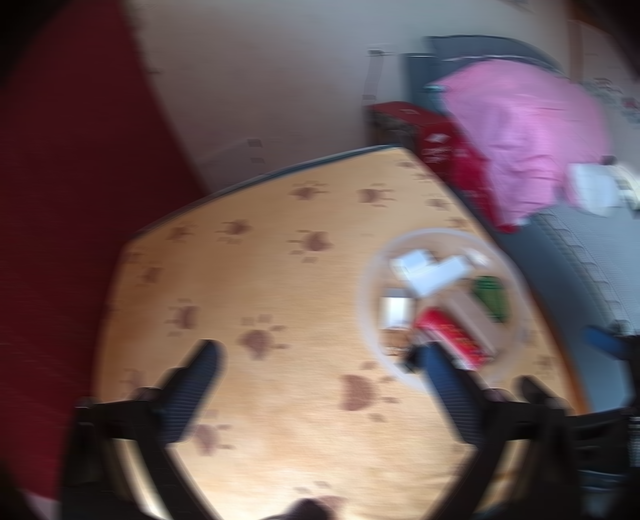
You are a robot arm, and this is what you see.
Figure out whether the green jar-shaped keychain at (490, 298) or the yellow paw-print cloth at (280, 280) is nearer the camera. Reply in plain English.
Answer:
Of the two, the yellow paw-print cloth at (280, 280) and the green jar-shaped keychain at (490, 298), the one nearest the camera is the green jar-shaped keychain.
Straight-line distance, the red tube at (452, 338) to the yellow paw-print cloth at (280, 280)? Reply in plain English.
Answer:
The distance from the red tube at (452, 338) to the yellow paw-print cloth at (280, 280) is 0.248 m.
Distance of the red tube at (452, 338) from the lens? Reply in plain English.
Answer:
Along the camera's viewing axis, the red tube at (452, 338) is 0.235 m out.
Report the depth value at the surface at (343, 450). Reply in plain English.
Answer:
In this image, the depth of the surface at (343, 450) is roughly 0.217 m.
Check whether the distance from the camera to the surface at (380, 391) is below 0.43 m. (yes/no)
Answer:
Yes
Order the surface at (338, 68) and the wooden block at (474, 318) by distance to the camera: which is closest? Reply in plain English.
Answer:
Out of the surface at (338, 68) and the wooden block at (474, 318), closest to the camera is the wooden block at (474, 318).
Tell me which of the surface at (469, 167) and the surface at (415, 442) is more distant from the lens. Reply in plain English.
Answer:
Looking at the surface at (469, 167) and the surface at (415, 442), the one further back is the surface at (469, 167).
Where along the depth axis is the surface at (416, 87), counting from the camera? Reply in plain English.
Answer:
As far as I can tell, the surface at (416, 87) is 1.197 m from the camera.
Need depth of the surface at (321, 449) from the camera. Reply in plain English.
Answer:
From the viewpoint of this photo, the surface at (321, 449) is 0.223 m away.
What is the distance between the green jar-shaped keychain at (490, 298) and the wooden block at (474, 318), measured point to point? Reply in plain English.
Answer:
The green jar-shaped keychain at (490, 298) and the wooden block at (474, 318) are 0.049 m apart.
